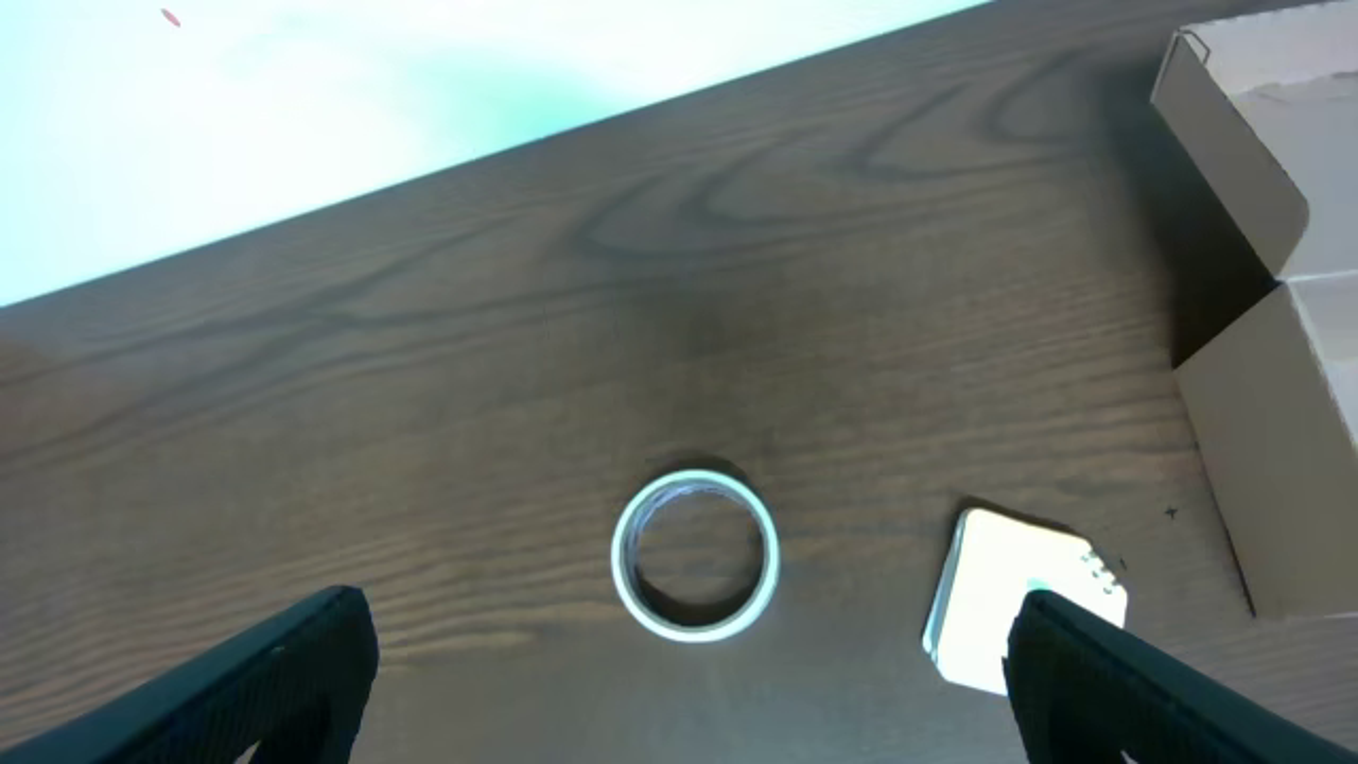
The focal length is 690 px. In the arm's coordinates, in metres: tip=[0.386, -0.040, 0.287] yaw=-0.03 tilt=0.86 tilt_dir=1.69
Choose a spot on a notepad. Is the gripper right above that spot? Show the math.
Notepad: pixel (1011, 559)
Where the gripper would land: (771, 659)
Error right in the image ≈ 0.123 m
Error up in the image ≈ 0.047 m
Image right, in the arm's axes = (cos(yaw), sin(yaw)) = (cos(-0.03), sin(-0.03)) = (1.000, -0.030)
Image up, in the arm's axes = (-sin(yaw), cos(yaw)) = (0.030, 1.000)
Move = error right · image right + error up · image up = 0.123 · (1.000, -0.030) + 0.047 · (0.030, 1.000) = (0.124, 0.043) m
Goal = tip + move = (0.386, -0.040) + (0.124, 0.043) = (0.510, 0.003) m
Distance to move = √(0.124² + 0.043²) = 0.131 m
Lined up (within 0.02 m)? 0.131 ≥ 0.02, so no
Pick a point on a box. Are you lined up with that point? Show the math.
Box: pixel (1257, 85)
Where the gripper would land: (771, 659)
Error right in the image ≈ 0.268 m
Error up in the image ≈ 0.279 m
Image right, in the arm's axes = (cos(yaw), sin(yaw)) = (cos(-0.03), sin(-0.03)) = (1.000, -0.030)
Image up, in the arm's axes = (-sin(yaw), cos(yaw)) = (0.030, 1.000)
Move = error right · image right + error up · image up = 0.268 · (1.000, -0.030) + 0.279 · (0.030, 1.000) = (0.276, 0.271) m
Goal = tip + move = (0.386, -0.040) + (0.276, 0.271) = (0.662, 0.231) m
Distance to move = √(0.276² + 0.271²) = 0.387 m
Lined up (within 0.02 m)? 0.387 ≥ 0.02, so no
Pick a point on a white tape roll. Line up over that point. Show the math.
White tape roll: pixel (690, 480)
Where the gripper would land: (771, 659)
Error right in the image ≈ -0.041 m
Error up in the image ≈ 0.093 m
Image right, in the arm's axes = (cos(yaw), sin(yaw)) = (cos(-0.03), sin(-0.03)) = (1.000, -0.030)
Image up, in the arm's axes = (-sin(yaw), cos(yaw)) = (0.030, 1.000)
Move = error right · image right + error up · image up = -0.041 · (1.000, -0.030) + 0.093 · (0.030, 1.000) = (-0.038, 0.094) m
Goal = tip + move = (0.386, -0.040) + (-0.038, 0.094) = (0.348, 0.054) m
Distance to move = √((-0.038)² + 0.094²) = 0.101 m
Lined up before the move (within 0.02 m)? 0.101 ≥ 0.02, so no
